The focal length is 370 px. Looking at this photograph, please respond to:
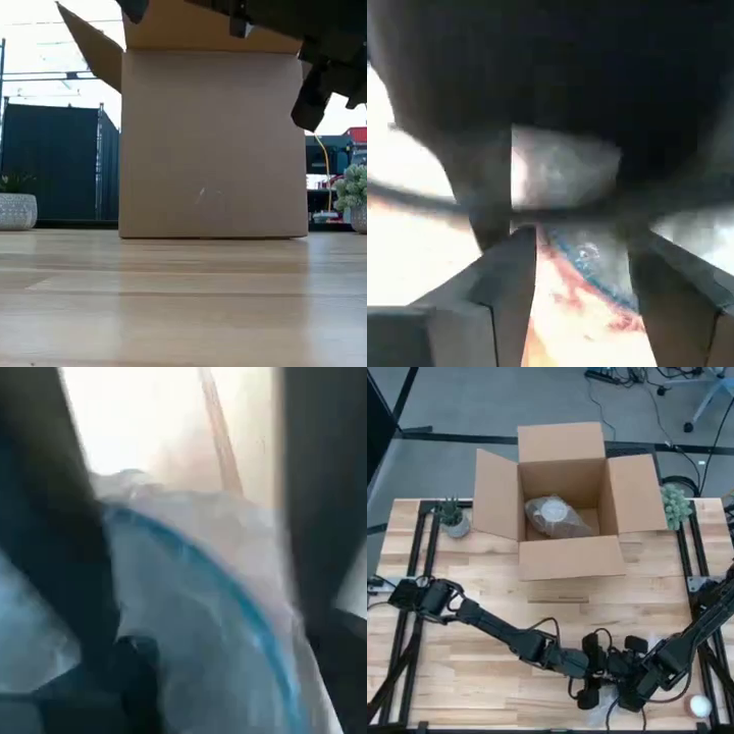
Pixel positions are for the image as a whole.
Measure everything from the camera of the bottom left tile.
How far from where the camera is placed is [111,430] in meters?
0.196

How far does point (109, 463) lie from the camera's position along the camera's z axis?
0.195 m

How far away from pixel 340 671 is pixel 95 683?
0.057 m

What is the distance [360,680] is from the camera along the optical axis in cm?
7.5

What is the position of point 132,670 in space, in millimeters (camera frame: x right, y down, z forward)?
(-9, 21, 65)

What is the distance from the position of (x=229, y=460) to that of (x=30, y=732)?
16.0 cm

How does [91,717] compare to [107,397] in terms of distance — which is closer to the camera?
[91,717]

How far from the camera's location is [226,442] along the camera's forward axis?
0.592ft

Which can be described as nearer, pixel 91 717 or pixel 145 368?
pixel 91 717

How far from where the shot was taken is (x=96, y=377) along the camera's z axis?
198 mm

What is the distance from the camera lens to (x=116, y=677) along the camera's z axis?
6.2 cm

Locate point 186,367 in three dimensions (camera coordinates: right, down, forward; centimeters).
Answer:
(0.2, -9.3, 18.6)

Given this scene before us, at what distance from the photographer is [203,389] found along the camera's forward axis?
0.184 metres

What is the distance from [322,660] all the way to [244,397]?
0.439ft

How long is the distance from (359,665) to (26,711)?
67 millimetres

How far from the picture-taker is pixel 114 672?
0.064 metres
